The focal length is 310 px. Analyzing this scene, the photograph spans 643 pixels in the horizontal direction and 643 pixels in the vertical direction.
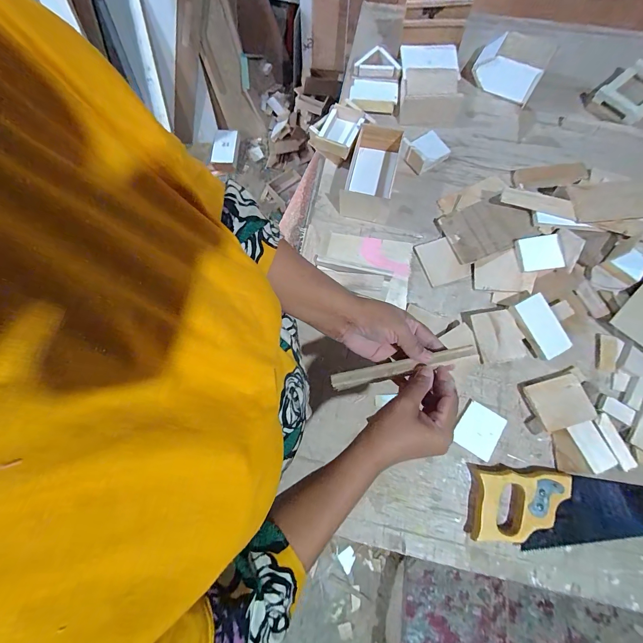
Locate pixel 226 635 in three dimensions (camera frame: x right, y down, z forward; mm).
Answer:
(-70, 233, 233)

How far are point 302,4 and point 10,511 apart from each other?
164.9cm

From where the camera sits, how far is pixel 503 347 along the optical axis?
0.515 metres

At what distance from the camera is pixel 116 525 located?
15.0 centimetres

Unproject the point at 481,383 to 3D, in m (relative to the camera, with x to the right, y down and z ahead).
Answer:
(0.264, 0.103, 0.520)

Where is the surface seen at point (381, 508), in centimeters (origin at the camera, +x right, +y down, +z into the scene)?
(9.2, 28.6, 48.0)

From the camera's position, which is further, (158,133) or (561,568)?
(561,568)

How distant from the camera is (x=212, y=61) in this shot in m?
1.313

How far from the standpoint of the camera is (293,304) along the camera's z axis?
363mm

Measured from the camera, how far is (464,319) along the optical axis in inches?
21.07

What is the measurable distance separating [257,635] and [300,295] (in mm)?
309

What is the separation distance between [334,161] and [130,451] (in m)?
0.634

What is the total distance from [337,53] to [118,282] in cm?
147.7

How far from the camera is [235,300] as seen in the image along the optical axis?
24.4cm

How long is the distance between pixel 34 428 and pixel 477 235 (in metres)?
0.622

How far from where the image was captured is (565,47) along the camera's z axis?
0.642 m

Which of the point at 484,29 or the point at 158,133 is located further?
the point at 484,29

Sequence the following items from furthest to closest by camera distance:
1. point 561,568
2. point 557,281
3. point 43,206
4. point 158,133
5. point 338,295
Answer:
point 557,281, point 561,568, point 338,295, point 158,133, point 43,206

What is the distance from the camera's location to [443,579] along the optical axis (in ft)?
3.035

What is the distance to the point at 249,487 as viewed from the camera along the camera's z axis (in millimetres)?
225

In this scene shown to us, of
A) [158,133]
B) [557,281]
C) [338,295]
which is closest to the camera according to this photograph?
[158,133]

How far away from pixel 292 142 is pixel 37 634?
1619 mm

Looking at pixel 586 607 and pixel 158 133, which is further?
pixel 586 607
